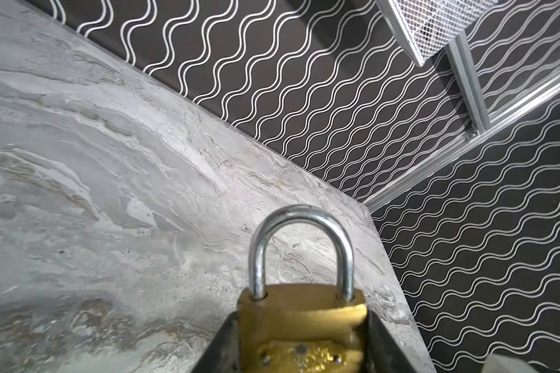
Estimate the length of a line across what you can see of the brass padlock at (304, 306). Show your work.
Physical size: about 4.6 cm
Edge pixels: (237, 305), (366, 308)
Apparent size = sqrt((366 - 237)^2 + (308 - 305)^2) = 129 px
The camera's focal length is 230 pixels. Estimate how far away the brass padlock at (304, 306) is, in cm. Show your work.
Depth = focal length * physical size / apparent size = 230 * 4.6 / 129 = 8.2 cm
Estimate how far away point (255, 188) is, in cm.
40.7
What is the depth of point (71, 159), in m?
0.22
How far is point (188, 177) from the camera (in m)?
0.31
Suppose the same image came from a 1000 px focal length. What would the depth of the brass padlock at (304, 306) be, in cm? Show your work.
Depth = focal length * physical size / apparent size = 1000 * 4.6 / 129 = 35.7 cm
